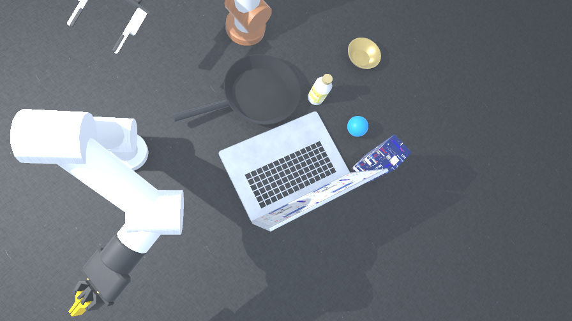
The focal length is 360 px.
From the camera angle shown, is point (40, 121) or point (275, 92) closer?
point (40, 121)

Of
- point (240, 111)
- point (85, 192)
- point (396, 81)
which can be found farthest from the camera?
point (396, 81)

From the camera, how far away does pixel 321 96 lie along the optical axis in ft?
3.722

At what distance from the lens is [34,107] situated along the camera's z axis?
101.9 cm

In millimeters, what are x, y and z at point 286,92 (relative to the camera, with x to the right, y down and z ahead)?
(3, -224, 1184)

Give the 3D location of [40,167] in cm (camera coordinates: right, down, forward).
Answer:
(-66.3, 1.8, 98.0)

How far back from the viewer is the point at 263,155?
1.101 meters

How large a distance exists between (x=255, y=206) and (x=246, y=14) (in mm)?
569

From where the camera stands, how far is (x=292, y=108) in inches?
44.71

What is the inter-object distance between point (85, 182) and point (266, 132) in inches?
24.11

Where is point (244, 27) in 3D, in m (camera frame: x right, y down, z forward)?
(-0.127, -0.409, 1.115)

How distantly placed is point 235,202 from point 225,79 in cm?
37.6

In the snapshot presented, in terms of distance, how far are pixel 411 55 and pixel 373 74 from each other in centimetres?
18.0

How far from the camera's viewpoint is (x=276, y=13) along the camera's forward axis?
1.264 m

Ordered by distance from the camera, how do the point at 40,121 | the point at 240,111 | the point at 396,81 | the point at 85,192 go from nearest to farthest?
1. the point at 40,121
2. the point at 85,192
3. the point at 240,111
4. the point at 396,81

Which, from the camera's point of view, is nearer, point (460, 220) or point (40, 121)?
point (40, 121)

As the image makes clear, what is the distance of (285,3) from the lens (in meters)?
1.282

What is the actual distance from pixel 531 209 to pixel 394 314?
24.78 inches

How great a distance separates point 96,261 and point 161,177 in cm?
39.8

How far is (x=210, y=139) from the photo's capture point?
1.094m

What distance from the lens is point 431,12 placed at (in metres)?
1.405

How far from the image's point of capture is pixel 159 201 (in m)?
0.638

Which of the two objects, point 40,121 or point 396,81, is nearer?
point 40,121
